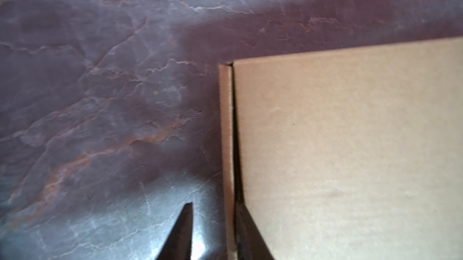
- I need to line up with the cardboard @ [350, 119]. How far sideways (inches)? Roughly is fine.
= 3 right
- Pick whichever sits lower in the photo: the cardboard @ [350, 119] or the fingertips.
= the fingertips
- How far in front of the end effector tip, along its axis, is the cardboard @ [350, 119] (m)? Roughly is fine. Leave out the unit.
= 0.03
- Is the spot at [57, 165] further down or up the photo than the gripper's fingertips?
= up
